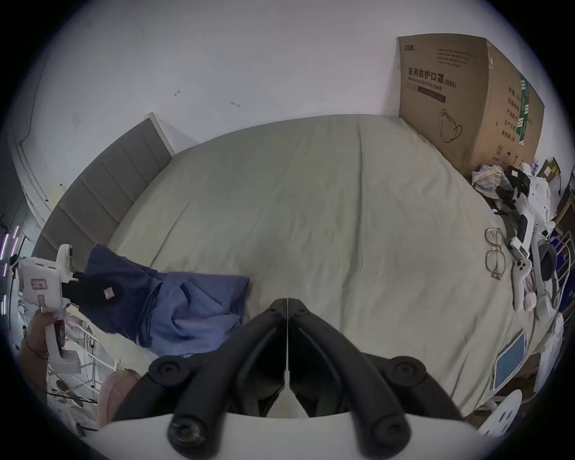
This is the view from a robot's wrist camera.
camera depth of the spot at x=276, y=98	729 millimetres
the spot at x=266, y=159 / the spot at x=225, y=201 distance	216 millimetres
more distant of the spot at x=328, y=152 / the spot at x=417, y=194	the spot at x=328, y=152
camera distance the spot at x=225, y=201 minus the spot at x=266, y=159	-103 millimetres
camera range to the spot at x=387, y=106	672 millimetres
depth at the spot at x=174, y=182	638 millimetres
